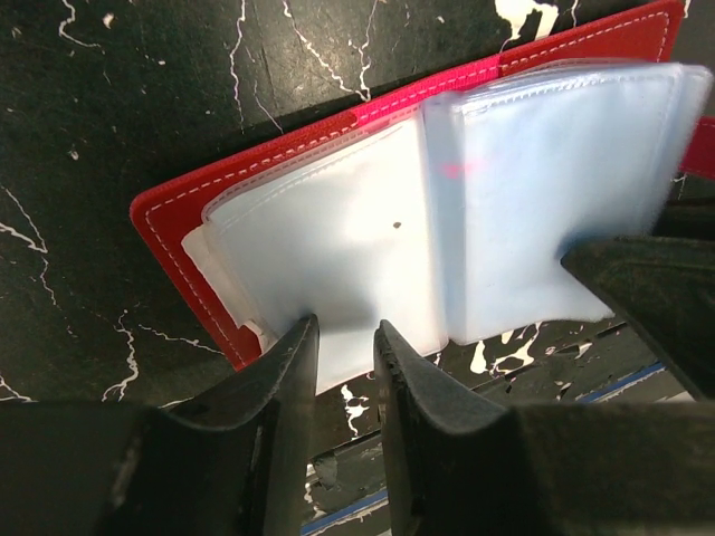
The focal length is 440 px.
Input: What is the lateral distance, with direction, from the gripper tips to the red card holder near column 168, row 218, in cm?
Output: Left 4.3 centimetres.
